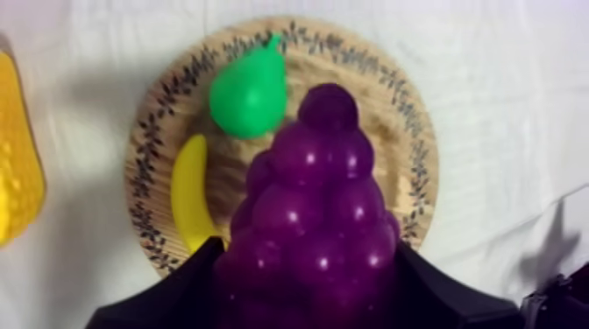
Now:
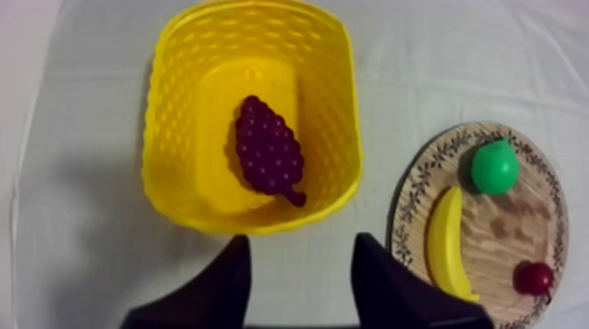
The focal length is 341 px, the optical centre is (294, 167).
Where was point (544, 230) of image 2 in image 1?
[388, 158]
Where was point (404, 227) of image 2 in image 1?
[142, 205]
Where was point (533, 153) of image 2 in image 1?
[346, 45]
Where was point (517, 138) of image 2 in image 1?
[310, 30]
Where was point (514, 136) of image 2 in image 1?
[302, 29]
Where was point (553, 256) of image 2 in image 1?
[410, 194]
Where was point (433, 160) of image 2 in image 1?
[160, 107]
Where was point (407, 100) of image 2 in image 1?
[122, 37]
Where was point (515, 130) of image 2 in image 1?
[304, 18]
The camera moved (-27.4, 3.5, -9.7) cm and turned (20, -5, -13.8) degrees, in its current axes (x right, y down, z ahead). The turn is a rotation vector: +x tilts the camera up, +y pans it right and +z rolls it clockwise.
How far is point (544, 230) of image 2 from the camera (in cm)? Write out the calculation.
Match in image 1: (388, 158)
Lens distortion: too large to triangulate
Depth by eye ≈ 41.3 cm
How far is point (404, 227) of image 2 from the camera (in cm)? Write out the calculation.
Match in image 1: (142, 205)
Lens distortion: too large to triangulate
Depth by eye ≈ 39.2 cm
